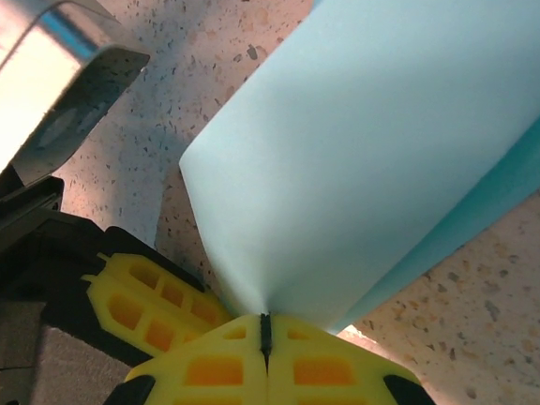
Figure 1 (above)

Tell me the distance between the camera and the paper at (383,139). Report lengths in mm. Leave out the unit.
69
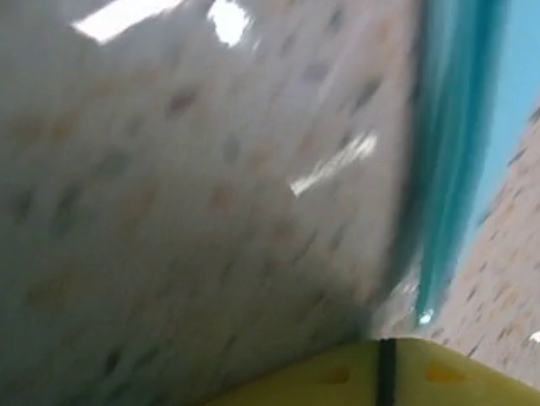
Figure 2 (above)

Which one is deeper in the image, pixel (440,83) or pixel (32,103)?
pixel (440,83)
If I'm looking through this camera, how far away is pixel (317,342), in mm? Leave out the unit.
86
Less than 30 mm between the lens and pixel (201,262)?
no
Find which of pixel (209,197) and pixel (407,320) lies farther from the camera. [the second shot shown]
pixel (407,320)
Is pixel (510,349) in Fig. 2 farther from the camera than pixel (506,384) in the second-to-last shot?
yes
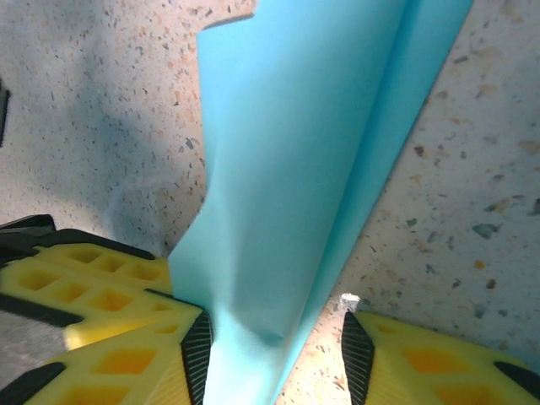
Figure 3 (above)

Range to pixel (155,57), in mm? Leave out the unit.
126
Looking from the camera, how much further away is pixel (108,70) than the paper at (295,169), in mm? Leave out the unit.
72
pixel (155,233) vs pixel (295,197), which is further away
pixel (155,233)
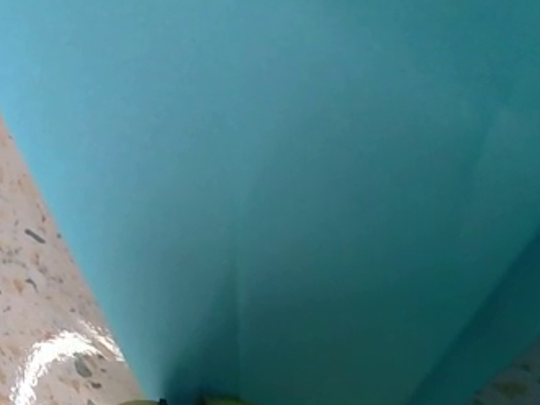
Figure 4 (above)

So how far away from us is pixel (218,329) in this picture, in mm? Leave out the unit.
84
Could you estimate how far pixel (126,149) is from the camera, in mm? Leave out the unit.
79
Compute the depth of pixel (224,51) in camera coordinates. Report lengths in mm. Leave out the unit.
70
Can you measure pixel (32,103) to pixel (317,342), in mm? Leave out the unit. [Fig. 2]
51
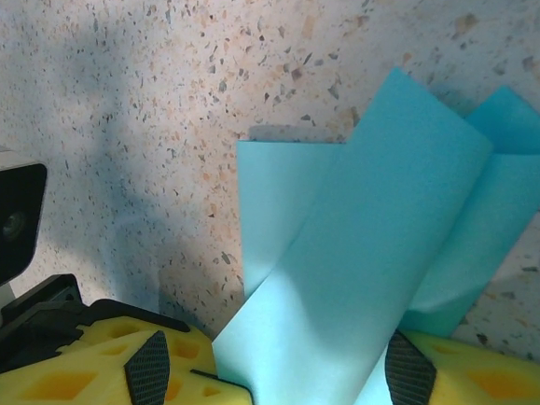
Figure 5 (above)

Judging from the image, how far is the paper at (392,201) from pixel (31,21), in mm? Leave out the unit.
228
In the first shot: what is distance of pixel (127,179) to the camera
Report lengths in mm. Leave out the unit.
159
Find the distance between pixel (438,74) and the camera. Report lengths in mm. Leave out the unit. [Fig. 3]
67
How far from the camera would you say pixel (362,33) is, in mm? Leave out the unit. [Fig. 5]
83
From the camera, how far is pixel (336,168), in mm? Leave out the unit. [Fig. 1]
74
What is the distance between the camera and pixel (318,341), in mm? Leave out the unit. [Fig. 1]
76
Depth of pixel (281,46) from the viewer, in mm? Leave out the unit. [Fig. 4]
68
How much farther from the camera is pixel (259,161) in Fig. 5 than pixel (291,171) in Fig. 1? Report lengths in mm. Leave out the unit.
31
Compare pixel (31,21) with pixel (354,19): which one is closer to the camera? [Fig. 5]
pixel (354,19)
